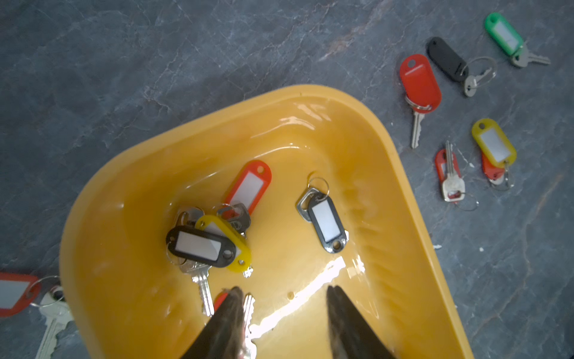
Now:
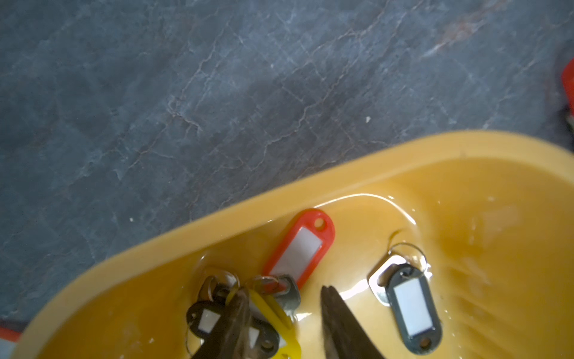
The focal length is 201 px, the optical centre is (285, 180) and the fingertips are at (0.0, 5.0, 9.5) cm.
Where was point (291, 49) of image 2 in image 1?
[232, 55]
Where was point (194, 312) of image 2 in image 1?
[172, 236]
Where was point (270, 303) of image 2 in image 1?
[228, 225]
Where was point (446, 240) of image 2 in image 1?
[341, 172]
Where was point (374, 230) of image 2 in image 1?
[297, 172]
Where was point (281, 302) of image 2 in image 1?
[236, 224]
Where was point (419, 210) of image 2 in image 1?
[323, 155]
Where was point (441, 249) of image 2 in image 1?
[339, 179]
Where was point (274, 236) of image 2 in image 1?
[229, 181]
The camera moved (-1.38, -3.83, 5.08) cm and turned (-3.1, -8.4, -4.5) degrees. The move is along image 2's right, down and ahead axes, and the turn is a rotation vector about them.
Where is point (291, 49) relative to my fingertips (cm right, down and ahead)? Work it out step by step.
In image 1: (232, 55)
Lens distortion: small
Without the rotation = (232, 55) rotated by (3.1, 8.4, 4.5) degrees = (272, 40)
Disparity in x = 272 − 291 = -19 px
Pixels from centre = 272 − 285 = -13 px
Depth = (focal length × move right − pixels from centre × move ahead) / disparity = (201 × (-1.38) − (-13) × 5.08) / (-19) = (-277.38 − (-66.04)) / (-19) = -211.34 / (-19) = 11.1 cm
Right of the camera ≈ 0.3 cm
Down from the camera ≈ -6.8 cm
From the fingertips = (right, down, depth) − fingertips = (0.3, -6.8, 11.1) − (0.0, 5.0, 9.5) = (0.3, -11.8, 1.6) cm
Would closing now pinch that exact spot? no
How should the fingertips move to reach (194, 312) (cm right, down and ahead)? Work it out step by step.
In image 1: (172, 236)
Lens distortion: small
Without the rotation = (172, 236) rotated by (3.1, 8.4, 4.5) degrees = (206, 214)
Disparity in y = 214 − 312 = -98 px
Pixels from centre = 214 − 180 = 34 px
Depth = (focal length × move down − pixels from centre × move ahead) / disparity = (201 × (-3.83) − 34 × 5.08) / (-98) = (-769.83 − 172.72) / (-98) = -942.55 / (-98) = 9.6 cm
Right of the camera ≈ -4.3 cm
Down from the camera ≈ 5.9 cm
From the fingertips = (right, down, depth) − fingertips = (-4.3, 5.9, 9.6) − (0.0, 5.0, 9.5) = (-4.3, 0.9, 0.1) cm
Would closing now pinch that exact spot? maybe
